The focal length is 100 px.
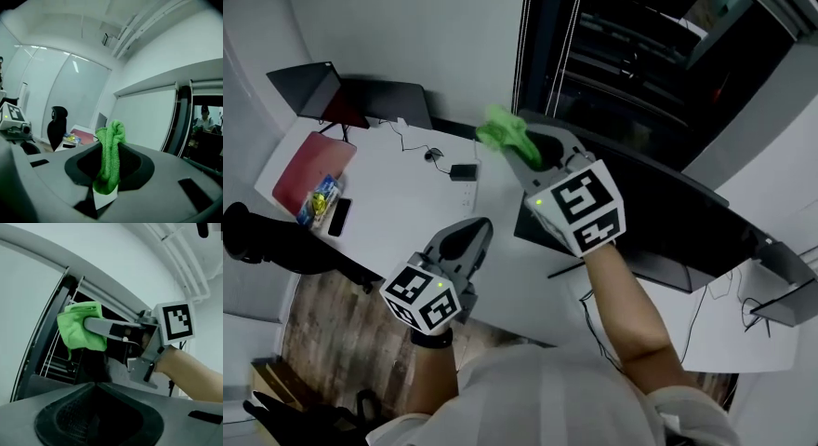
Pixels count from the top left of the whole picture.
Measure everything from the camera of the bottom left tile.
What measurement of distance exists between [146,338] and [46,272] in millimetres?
816

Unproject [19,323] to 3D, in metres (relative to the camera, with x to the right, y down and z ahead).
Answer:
(-0.567, -0.063, 0.497)

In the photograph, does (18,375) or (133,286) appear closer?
(18,375)

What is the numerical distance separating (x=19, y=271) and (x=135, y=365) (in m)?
0.881

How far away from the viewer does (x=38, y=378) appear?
0.388 metres

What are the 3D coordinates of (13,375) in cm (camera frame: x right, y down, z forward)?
(-59.6, 26.8, 46.0)

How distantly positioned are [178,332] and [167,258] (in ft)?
6.224

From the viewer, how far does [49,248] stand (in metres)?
0.527

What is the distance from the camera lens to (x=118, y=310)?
1.038 metres

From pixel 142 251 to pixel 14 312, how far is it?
149.9 centimetres

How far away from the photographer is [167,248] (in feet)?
3.797

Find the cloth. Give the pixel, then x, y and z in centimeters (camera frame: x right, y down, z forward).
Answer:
[76,328], at (-6.3, -1.1, 18.1)

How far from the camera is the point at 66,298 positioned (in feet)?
2.543

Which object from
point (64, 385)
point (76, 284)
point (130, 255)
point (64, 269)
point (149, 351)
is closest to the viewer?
point (149, 351)

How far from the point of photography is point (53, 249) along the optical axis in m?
0.540

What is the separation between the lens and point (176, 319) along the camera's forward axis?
0.154m

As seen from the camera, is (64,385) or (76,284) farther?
(76,284)

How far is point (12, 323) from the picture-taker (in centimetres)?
47.2
